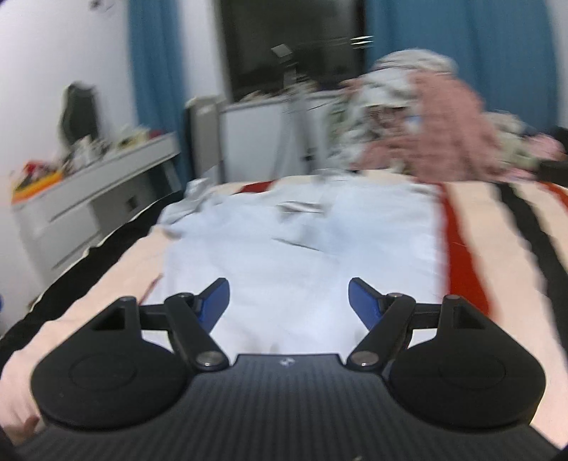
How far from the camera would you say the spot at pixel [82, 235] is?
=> Roughly 0.95 m.
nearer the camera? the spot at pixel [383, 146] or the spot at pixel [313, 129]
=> It looks like the spot at pixel [383, 146] is nearer.
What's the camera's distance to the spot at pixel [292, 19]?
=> The spot at pixel [292, 19] sits about 1.39 m away.
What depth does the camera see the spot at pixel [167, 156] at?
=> Estimated at 1.65 m.
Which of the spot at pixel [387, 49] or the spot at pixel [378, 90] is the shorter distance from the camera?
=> Looks like the spot at pixel [378, 90].
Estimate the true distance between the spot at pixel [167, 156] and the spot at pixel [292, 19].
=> 1.28 m
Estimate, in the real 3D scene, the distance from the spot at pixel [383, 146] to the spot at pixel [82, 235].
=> Estimated: 1.43 m.
